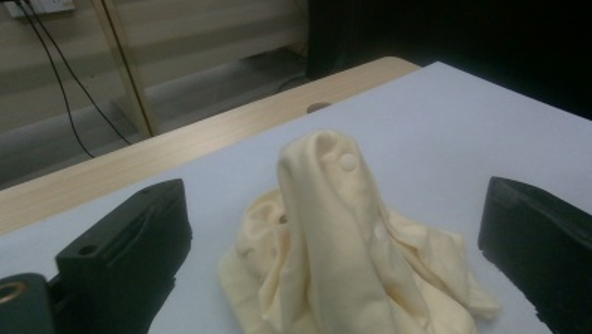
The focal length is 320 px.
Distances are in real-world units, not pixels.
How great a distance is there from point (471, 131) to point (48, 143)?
142.5 centimetres

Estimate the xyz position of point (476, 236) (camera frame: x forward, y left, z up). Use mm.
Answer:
(285, -162, -62)

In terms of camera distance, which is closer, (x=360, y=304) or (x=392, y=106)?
(x=360, y=304)

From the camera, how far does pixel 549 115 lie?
0.438 m

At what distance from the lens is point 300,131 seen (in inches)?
15.91

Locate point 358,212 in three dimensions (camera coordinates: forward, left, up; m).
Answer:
(0.164, -0.032, -0.023)

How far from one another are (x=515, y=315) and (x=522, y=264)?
211 millimetres

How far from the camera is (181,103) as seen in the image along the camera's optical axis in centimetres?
164.2

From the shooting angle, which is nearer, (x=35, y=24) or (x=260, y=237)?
(x=260, y=237)

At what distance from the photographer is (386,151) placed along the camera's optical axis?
0.377m

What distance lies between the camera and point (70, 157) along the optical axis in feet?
3.949

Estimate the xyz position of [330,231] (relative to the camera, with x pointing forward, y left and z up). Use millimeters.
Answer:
(150, -16, -30)

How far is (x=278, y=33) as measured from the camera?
1.641 metres

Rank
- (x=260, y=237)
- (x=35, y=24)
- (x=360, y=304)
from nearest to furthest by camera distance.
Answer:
(x=360, y=304) → (x=260, y=237) → (x=35, y=24)

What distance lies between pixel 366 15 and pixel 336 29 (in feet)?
0.580

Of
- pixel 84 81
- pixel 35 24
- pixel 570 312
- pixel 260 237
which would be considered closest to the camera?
pixel 570 312

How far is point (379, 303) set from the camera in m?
0.146

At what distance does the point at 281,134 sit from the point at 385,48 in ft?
3.222

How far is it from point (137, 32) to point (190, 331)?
131.5cm

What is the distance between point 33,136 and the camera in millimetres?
1247

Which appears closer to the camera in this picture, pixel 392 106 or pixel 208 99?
pixel 392 106

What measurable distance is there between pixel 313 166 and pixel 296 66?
1.925m

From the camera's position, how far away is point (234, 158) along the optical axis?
363 mm
